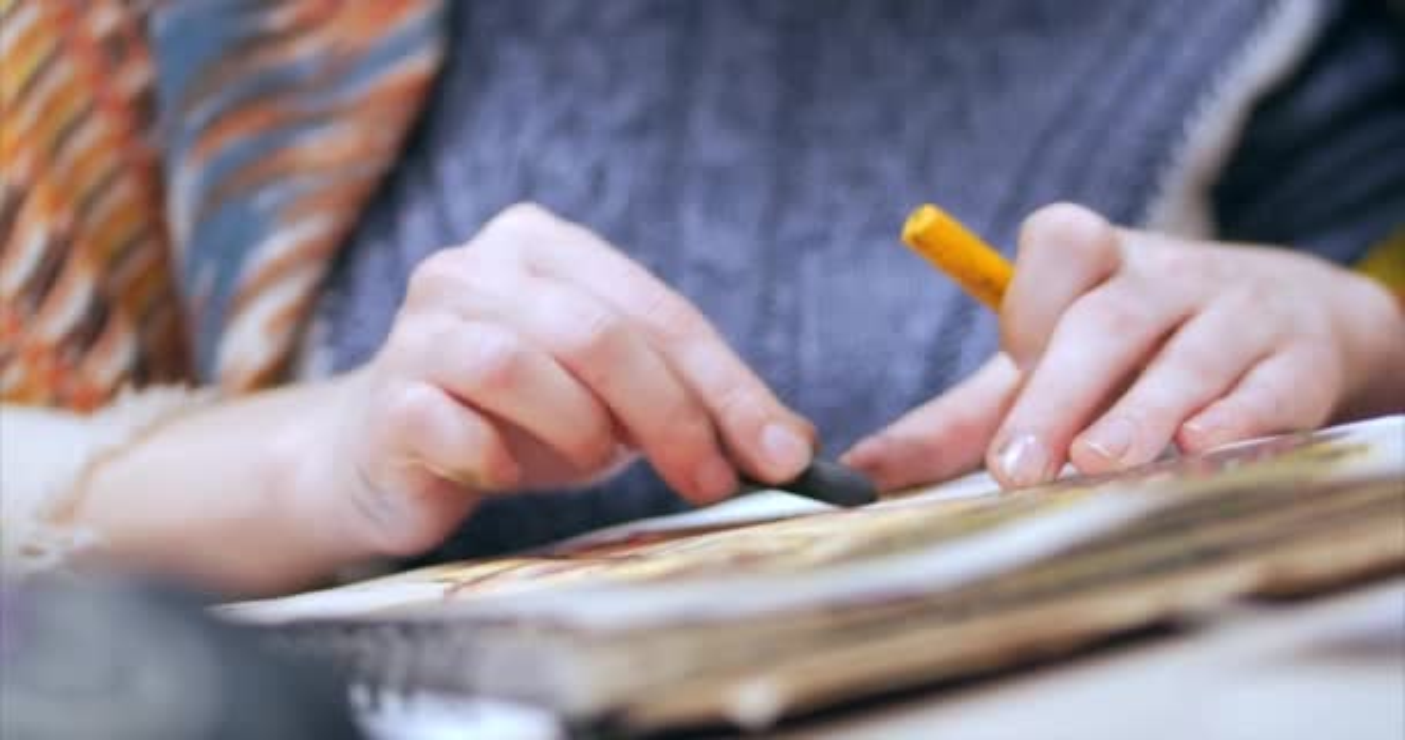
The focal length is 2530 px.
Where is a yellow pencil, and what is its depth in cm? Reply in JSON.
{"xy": [960, 255], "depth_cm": 56.3}
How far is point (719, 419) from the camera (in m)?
0.55
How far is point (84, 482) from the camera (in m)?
0.63
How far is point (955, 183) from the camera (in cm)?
74.5
